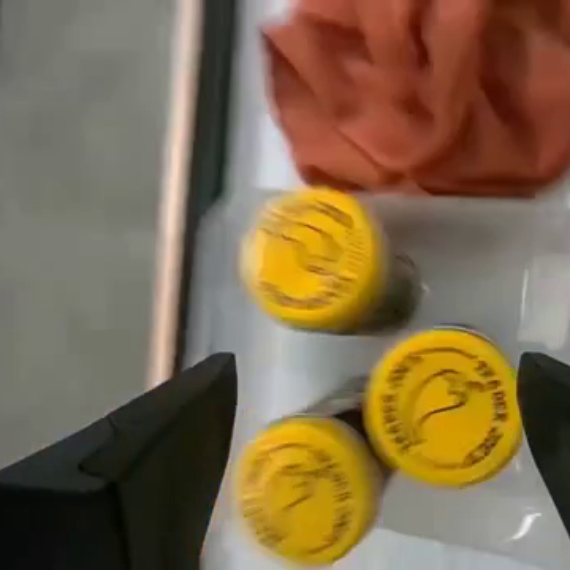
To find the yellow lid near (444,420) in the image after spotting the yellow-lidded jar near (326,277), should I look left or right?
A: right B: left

A

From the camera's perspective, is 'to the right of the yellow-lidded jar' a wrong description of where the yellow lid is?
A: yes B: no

B

